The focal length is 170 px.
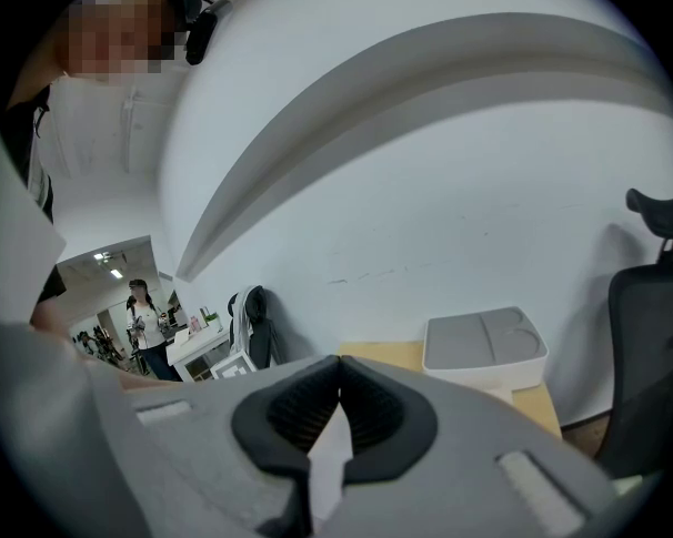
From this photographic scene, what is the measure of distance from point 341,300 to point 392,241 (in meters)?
0.284

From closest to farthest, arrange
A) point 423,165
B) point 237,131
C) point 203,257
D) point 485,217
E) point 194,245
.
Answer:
1. point 485,217
2. point 423,165
3. point 237,131
4. point 194,245
5. point 203,257

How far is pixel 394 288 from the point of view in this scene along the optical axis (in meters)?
0.496

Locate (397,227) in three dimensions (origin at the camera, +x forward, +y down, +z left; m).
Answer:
(0.448, -0.116, -0.170)

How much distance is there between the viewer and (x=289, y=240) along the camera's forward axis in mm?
674

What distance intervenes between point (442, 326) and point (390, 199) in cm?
38.1

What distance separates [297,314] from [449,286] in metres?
0.639

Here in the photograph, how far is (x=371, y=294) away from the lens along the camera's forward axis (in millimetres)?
542

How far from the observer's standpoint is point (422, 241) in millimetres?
422

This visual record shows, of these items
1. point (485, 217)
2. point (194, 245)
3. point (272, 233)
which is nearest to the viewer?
point (485, 217)

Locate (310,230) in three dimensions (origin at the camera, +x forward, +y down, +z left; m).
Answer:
(0.606, -0.143, 0.096)

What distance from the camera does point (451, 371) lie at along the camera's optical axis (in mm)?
253

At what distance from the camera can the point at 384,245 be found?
48.0 centimetres

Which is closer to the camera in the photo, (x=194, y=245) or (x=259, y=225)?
(x=259, y=225)

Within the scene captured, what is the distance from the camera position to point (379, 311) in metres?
0.542

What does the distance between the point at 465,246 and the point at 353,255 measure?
0.328 m

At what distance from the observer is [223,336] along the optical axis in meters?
1.256

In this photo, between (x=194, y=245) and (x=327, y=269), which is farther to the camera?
(x=194, y=245)

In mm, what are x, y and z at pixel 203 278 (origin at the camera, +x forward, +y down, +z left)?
(1450, 95, 1346)

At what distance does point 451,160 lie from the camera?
33.0 centimetres

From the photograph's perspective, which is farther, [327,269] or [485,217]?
[327,269]

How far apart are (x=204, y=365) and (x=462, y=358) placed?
335.9 centimetres

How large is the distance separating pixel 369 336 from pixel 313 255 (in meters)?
0.369
